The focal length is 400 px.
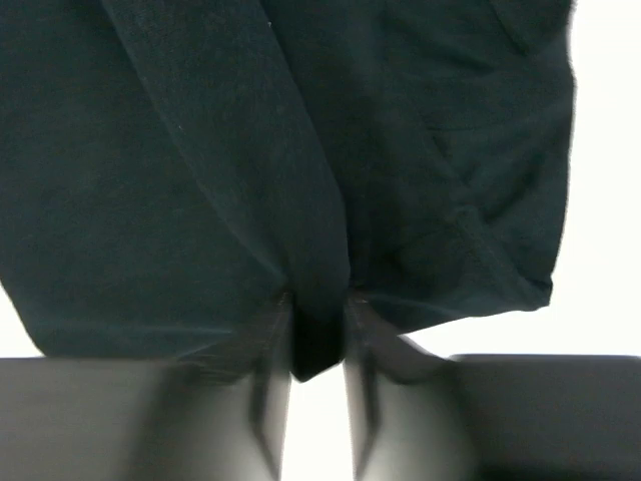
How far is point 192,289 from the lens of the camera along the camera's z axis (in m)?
0.15

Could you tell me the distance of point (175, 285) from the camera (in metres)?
0.15

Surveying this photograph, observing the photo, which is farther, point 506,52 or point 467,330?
point 467,330

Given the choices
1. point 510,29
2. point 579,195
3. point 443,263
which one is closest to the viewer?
point 510,29

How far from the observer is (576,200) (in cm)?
17.6

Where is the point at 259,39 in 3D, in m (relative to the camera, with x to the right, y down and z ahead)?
(-0.017, -0.060, 0.118)

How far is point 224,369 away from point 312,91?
0.10 metres

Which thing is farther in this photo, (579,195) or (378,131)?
(579,195)

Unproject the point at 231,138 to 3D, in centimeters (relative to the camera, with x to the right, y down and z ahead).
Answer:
(-2.7, -3.2, 12.6)

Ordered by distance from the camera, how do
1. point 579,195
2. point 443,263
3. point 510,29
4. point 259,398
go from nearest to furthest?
point 259,398 < point 510,29 < point 443,263 < point 579,195

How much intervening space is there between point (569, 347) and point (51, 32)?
0.26 m

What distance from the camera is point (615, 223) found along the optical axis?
0.18 metres

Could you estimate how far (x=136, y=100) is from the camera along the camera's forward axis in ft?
0.45

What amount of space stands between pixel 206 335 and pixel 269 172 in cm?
7.4

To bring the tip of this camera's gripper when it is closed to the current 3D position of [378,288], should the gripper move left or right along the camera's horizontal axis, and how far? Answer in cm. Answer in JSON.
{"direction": "right", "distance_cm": 2.3}

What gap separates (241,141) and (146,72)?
0.04 m

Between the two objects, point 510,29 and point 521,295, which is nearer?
point 510,29

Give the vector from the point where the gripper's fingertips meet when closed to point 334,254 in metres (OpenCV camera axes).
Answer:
(0.006, -0.016, -0.016)

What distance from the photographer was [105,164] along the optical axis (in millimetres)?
145

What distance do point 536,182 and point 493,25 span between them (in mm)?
56

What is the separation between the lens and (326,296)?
133mm

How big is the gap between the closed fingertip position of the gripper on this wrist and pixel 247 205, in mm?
43

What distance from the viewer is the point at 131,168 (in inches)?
5.69

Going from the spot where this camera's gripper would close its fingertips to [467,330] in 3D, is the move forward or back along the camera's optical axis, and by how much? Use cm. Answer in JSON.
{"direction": "forward", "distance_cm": 4.5}

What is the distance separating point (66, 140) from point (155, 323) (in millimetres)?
76

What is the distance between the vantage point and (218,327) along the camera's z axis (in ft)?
0.51

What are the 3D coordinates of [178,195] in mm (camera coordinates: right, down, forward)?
(-51, -16, 146)
